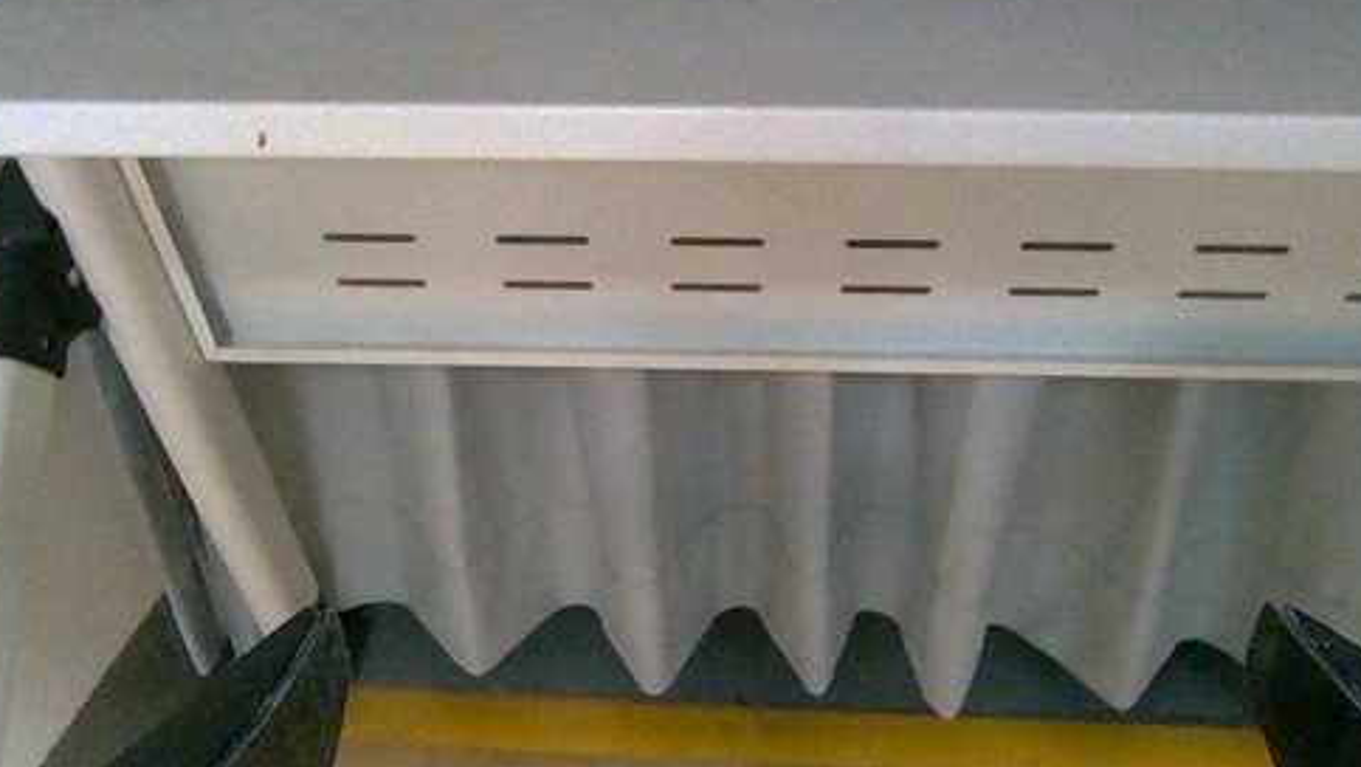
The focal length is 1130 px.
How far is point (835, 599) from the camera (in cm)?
79.7
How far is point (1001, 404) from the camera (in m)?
0.671
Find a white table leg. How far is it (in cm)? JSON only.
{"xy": [176, 396], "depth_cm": 55.2}
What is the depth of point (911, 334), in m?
0.635
